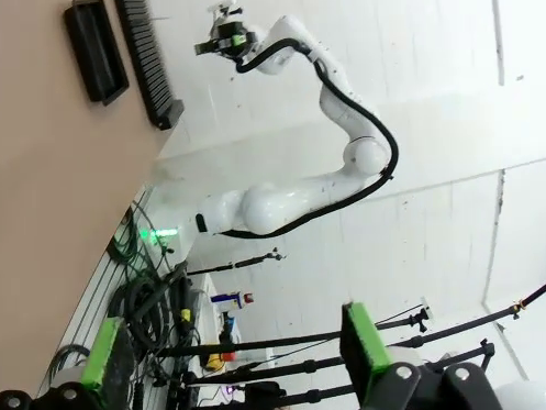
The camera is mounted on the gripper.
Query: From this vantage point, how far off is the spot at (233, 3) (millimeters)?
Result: Maybe 919 mm.
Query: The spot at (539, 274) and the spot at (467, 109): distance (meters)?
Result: Straight line: 1.783 m.
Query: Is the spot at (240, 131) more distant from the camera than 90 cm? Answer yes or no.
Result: yes
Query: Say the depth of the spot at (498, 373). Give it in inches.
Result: Estimated at 95.3 in.
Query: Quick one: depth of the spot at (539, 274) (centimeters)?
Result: Roughly 282.6 cm.
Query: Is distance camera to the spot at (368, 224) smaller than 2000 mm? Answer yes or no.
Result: no
